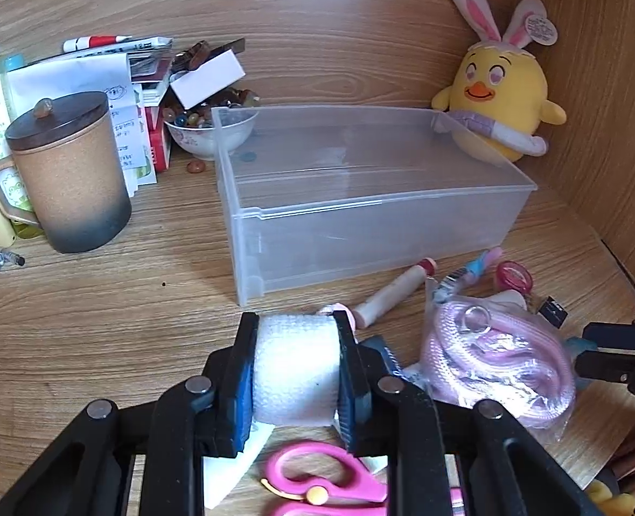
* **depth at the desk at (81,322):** 18.5 cm
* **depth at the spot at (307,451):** 15.0 cm
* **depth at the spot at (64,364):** 16.0 cm
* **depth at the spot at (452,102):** 41.2 cm
